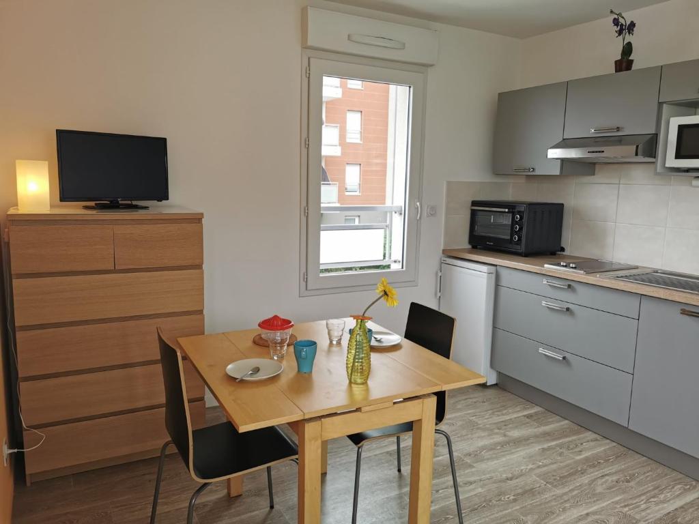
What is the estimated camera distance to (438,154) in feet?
14.0

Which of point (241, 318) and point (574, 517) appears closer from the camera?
point (574, 517)

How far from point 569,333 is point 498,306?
0.61 metres

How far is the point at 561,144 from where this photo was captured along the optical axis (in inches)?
150

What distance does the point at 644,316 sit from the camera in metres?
3.02

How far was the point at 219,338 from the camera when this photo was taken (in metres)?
2.53

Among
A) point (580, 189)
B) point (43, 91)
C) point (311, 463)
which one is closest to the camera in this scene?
point (311, 463)

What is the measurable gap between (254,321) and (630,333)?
2.31m

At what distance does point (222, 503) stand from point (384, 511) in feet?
2.51

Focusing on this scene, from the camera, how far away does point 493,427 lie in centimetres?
346

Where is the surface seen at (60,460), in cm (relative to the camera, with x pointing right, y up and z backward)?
(-144, -99, -274)

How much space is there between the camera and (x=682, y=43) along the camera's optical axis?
3.43m

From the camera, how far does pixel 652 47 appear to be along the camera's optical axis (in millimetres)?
3596

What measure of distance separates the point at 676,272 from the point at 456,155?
5.78ft

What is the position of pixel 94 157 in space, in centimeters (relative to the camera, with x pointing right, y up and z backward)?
(-133, 54, -286)

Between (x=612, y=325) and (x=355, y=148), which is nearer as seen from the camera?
(x=612, y=325)

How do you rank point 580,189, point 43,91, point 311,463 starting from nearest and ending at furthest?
point 311,463
point 43,91
point 580,189

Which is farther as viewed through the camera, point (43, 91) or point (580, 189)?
point (580, 189)

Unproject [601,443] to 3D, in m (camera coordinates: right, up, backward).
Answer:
(1.52, -1.09, -3.30)

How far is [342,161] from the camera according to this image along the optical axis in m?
3.86

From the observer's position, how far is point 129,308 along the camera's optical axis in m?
2.79

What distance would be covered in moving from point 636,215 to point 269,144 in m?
2.51

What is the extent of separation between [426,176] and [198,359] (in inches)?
101
